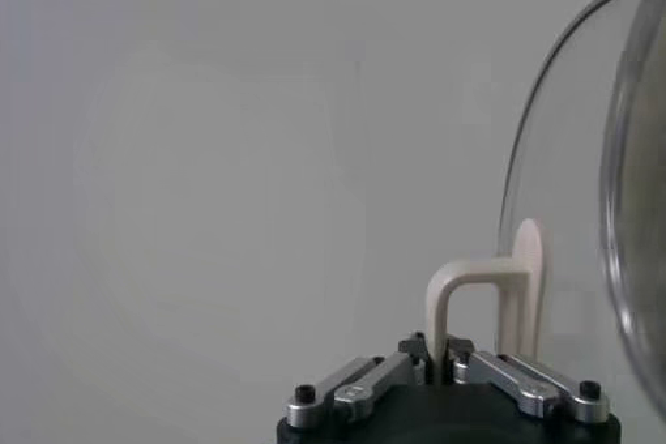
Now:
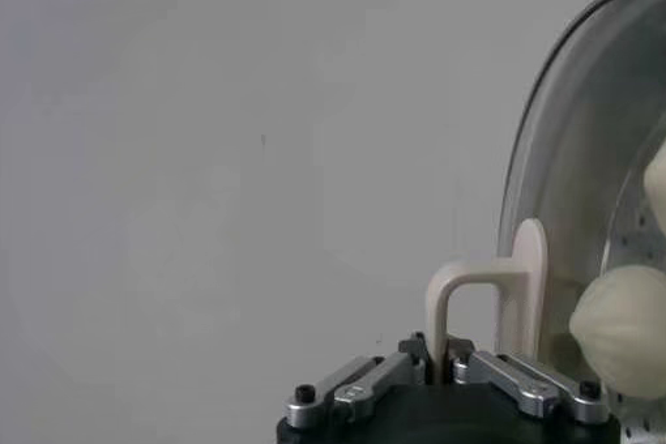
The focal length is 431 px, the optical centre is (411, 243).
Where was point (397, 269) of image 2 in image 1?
[482, 185]
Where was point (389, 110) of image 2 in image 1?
[475, 32]
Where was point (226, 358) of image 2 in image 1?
[325, 272]
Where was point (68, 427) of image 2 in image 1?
[189, 337]
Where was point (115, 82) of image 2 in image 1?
[226, 24]
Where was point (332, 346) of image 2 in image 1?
[421, 260]
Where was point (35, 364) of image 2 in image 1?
[161, 282]
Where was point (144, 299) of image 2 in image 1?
[252, 220]
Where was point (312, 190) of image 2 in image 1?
[403, 112]
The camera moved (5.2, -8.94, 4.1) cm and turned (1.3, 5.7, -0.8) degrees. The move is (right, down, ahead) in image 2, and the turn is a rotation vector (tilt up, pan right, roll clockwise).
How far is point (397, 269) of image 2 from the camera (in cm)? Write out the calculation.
Same point in image 1: (482, 185)
Lens distortion: small
Without the rotation = (482, 185) rotated by (-1.3, -5.7, 0.8) degrees = (439, 196)
Disparity in y = 196 - 269 = -73 px
Pixels from centre = 196 - 243 = -47 px
Depth = (focal length · move down - pixels from centre · move ahead) / disparity = (431 · (-8.94) - (-47) · 4.1) / (-73) = (-3853.14 - (-192.7)) / (-73) = -3660.44 / (-73) = 50.1 cm
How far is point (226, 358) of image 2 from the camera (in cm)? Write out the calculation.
Same point in image 1: (325, 272)
Lens distortion: small
Without the rotation = (325, 272) rotated by (-1.3, -5.7, 0.8) degrees = (279, 281)
Disparity in y = 281 - 358 = -77 px
Pixels from centre = 281 - 243 = 38 px
Depth = (focal length · move down - pixels from centre · move ahead) / disparity = (431 · (-8.94) - 38 · 4.1) / (-77) = (-3853.14 - 155.8) / (-77) = -4008.94 / (-77) = 52.1 cm
